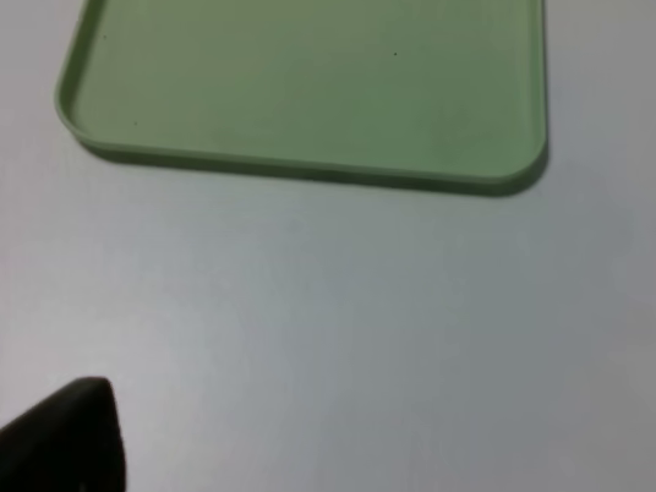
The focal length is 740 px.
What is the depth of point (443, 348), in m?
0.368
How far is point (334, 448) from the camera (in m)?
0.342
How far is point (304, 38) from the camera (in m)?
0.447
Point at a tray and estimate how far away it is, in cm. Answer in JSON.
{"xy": [320, 53], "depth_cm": 44.3}
